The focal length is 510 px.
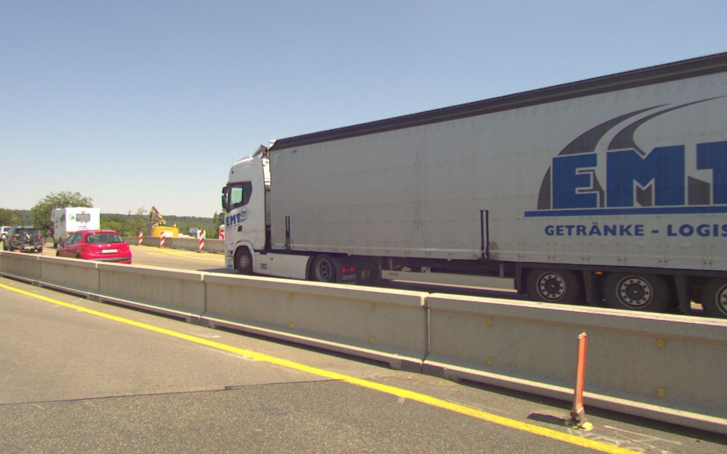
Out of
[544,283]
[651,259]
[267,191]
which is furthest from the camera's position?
[267,191]

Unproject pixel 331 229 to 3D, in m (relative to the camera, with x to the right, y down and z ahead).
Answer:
(-0.84, 0.06, 12.84)

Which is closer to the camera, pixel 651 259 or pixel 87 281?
pixel 651 259

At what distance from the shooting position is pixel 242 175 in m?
15.8

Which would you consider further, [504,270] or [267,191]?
[267,191]

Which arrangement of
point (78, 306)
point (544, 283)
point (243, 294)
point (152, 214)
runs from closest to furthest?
point (243, 294)
point (78, 306)
point (544, 283)
point (152, 214)

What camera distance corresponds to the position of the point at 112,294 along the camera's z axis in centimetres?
971

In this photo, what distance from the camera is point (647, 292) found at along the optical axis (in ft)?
28.6

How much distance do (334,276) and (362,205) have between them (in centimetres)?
198

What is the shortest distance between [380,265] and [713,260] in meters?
6.70

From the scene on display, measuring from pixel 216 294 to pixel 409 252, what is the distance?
5.03 metres

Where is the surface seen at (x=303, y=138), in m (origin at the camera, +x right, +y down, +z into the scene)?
(-1.65, -2.33, 13.57)

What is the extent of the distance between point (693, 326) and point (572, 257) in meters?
5.46

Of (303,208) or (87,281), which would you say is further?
(303,208)

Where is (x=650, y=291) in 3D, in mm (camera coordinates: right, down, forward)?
(4615, 1007, 8651)

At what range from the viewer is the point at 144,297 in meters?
8.92

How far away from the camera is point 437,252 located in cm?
1083

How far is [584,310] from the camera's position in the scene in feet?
14.2

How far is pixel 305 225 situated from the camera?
530 inches

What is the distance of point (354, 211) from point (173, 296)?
17.3 feet

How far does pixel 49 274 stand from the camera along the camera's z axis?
1218cm

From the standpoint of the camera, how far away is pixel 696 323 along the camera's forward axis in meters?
3.81

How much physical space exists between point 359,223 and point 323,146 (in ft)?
7.40
